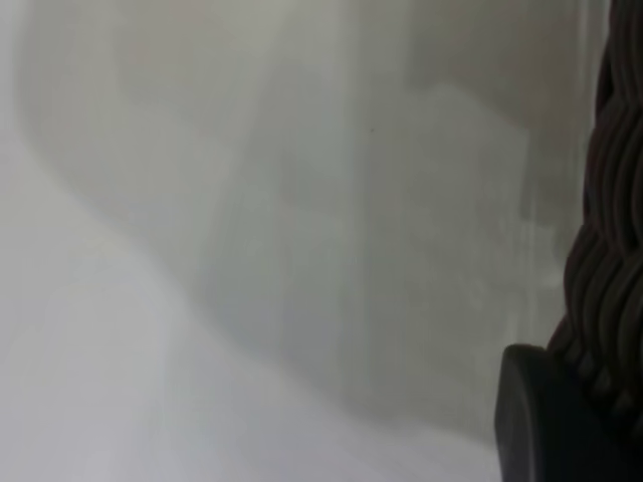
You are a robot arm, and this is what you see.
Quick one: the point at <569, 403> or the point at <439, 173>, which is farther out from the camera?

the point at <439, 173>

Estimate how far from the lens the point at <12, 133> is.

27.1cm

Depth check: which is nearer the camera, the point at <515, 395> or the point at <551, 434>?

the point at <551, 434>

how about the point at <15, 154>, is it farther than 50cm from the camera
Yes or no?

no

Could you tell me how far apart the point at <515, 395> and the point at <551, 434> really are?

2.1cm

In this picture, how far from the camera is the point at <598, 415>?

10.1cm

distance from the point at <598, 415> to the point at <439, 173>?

10.9cm

